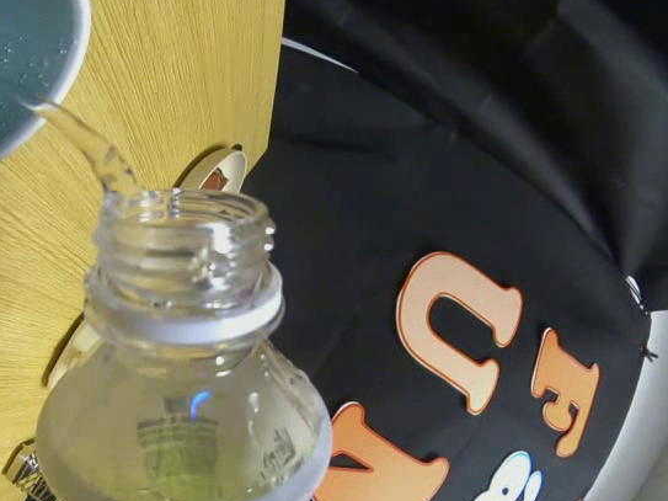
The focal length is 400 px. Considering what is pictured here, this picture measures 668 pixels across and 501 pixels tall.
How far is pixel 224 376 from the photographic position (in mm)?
70

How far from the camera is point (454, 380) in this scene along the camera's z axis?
0.764 meters

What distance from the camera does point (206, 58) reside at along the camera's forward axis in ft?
1.206

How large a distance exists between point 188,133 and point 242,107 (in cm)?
12.9

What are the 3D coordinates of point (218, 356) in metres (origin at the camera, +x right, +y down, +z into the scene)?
(-0.020, 0.021, 0.067)

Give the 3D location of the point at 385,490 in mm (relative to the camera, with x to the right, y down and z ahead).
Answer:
(137, 488, 631)

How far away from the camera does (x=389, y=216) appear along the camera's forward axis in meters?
0.870

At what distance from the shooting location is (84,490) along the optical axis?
0.054m

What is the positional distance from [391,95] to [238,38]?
0.698 meters

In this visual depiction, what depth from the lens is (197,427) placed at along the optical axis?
64 millimetres

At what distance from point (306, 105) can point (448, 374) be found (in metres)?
0.750

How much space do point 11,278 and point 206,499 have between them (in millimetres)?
274

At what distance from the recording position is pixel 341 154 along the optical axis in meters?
0.907

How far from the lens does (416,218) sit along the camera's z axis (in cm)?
88.7

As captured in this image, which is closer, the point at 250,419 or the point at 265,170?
the point at 250,419

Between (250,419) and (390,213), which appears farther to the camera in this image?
(390,213)

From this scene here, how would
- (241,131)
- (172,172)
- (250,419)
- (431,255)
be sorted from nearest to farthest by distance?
(250,419)
(172,172)
(241,131)
(431,255)

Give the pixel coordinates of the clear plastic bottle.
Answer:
(182, 417)
